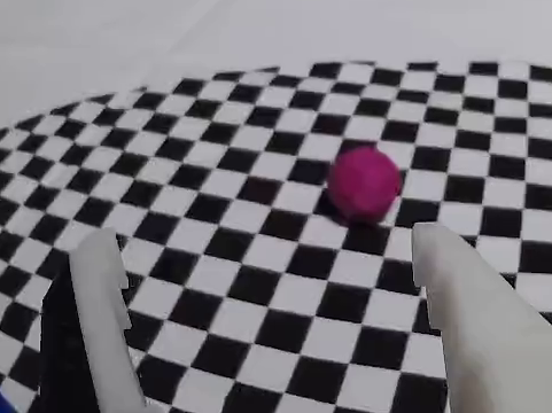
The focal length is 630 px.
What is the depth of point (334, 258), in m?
0.276
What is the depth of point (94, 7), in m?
0.514
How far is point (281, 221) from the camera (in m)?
0.296
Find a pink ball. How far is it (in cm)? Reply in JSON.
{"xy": [364, 184], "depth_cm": 27.7}
